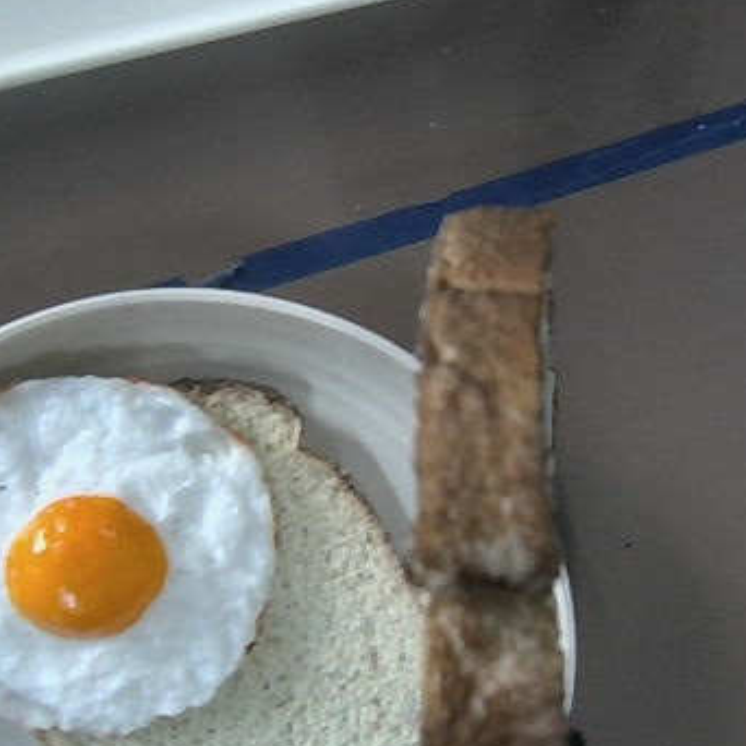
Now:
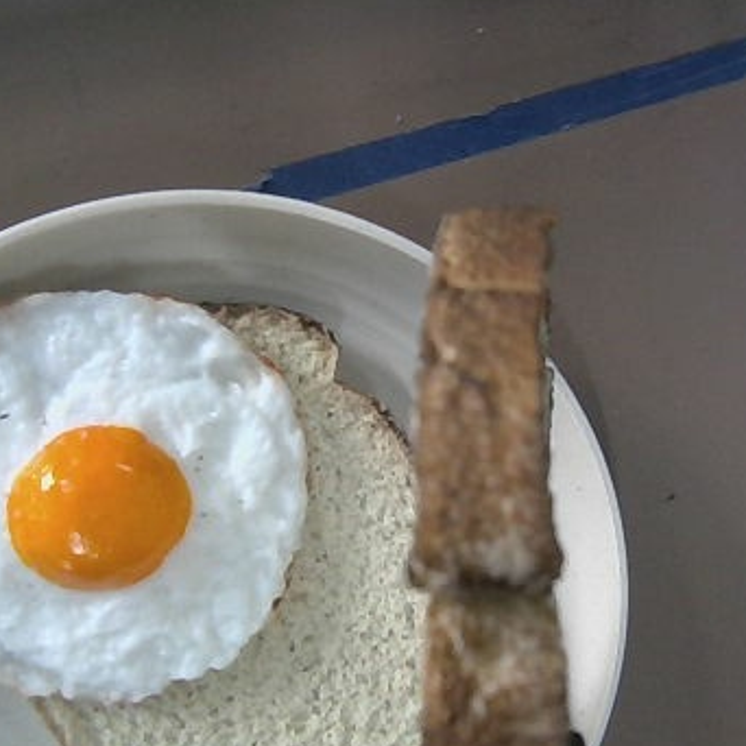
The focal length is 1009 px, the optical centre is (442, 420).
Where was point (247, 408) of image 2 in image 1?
[217, 477]
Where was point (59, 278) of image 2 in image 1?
[51, 364]
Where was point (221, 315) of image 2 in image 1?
[193, 393]
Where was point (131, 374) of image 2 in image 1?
[113, 449]
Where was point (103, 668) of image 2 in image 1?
[94, 705]
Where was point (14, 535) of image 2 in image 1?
[12, 591]
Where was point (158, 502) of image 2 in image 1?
[137, 561]
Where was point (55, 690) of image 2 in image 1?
[54, 723]
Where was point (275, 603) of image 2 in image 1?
[249, 647]
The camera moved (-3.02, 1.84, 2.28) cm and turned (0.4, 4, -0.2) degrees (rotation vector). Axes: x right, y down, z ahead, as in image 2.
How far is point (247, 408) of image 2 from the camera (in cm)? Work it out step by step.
Same point in image 1: (217, 477)
Lens distortion: small
With the camera's turn undone = (217, 477) rotated by (-0.4, -4, 0.2) degrees = (141, 484)
Parallax in x = 141 − 247 = -106 px
Pixels from centre = 141 − 442 = -301 px
Depth = (focal length × move right − pixels from centre × move ahead) ÷ parallax = (1009 × (-3.02) − (-301) × 2.28) ÷ (-106) = (-3047.18 − (-686.28)) ÷ (-106) = -2360.9 ÷ (-106) = 22.3 cm
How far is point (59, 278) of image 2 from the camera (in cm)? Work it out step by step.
Same point in image 1: (51, 364)
Lens distortion: small
With the camera's turn undone = (51, 364) rotated by (-0.4, -4, 0.2) degrees = (-32, 368)
Parallax in x = -32 − 59 = -91 px
Pixels from centre = -32 − 442 = -474 px
Depth = (focal length × move right − pixels from centre × move ahead) ÷ parallax = (1009 × (-3.02) − (-474) × 2.28) ÷ (-91) = (-3047.18 − (-1080.72)) ÷ (-91) = -1966.46 ÷ (-91) = 21.6 cm
